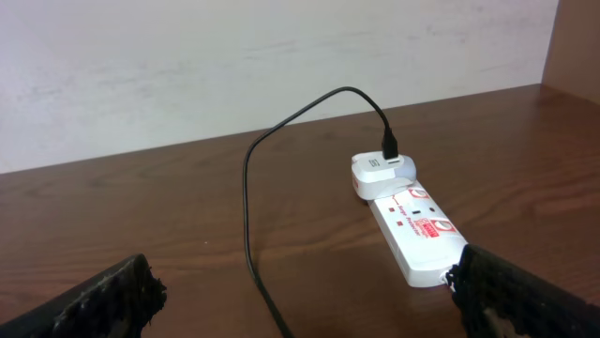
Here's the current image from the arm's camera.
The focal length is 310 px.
How far must I push the gripper forward so the fingertips line up with the white adapter located at column 382, row 176?
a. 32.0 centimetres
b. 22.5 centimetres
c. 15.8 centimetres
b.
Figure out whether the white adapter located at column 382, row 176 lies left or right of the hand.
a. right
b. left
a.
